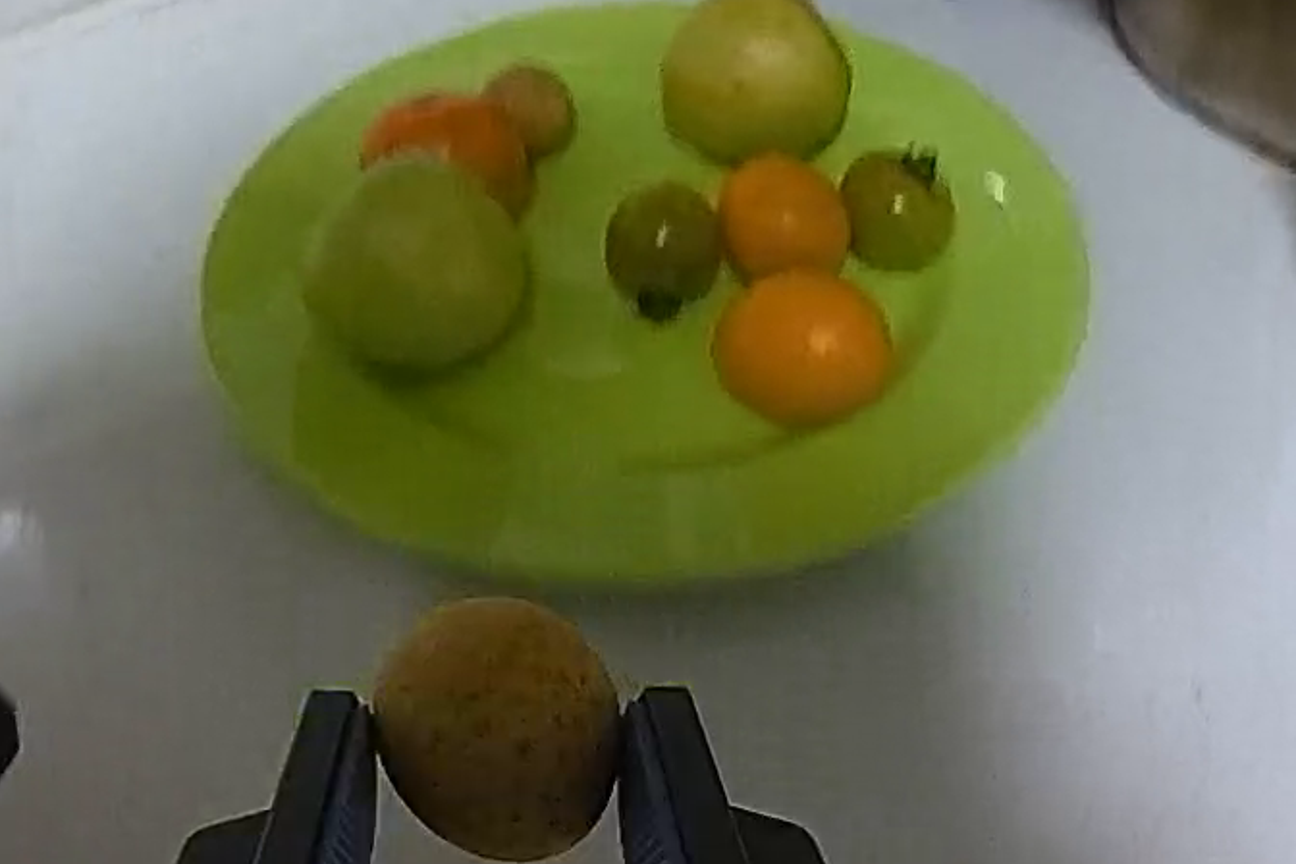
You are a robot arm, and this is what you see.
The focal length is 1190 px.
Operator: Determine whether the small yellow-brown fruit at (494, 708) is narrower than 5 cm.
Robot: yes
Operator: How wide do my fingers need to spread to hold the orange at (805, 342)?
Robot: approx. 3.6 cm
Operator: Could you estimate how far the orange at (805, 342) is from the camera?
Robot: approx. 23.8 cm
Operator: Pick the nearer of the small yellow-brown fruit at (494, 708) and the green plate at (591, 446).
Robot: the small yellow-brown fruit
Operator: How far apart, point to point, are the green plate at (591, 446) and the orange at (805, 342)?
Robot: approx. 5.1 cm
